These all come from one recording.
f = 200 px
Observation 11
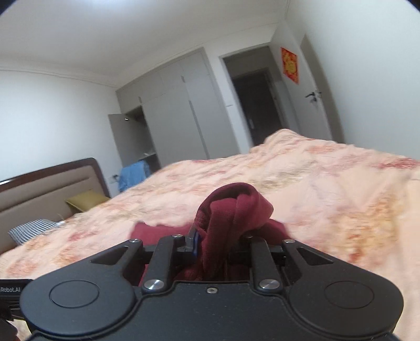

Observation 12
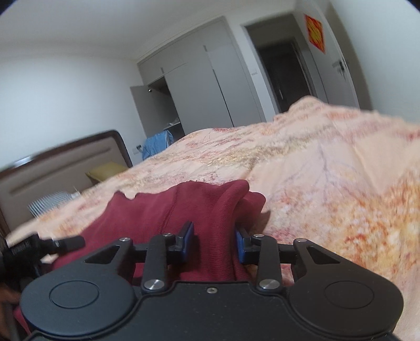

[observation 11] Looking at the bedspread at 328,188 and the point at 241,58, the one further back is the point at 241,58.
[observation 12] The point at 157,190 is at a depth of 0.5 m.
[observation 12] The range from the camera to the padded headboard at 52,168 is 1.4 m.
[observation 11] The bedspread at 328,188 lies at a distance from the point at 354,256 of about 0.2 m.
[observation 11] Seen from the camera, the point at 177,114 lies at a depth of 2.9 m.
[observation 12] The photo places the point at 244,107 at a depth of 2.6 m.
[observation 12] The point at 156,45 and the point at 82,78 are 1.4 m apart.
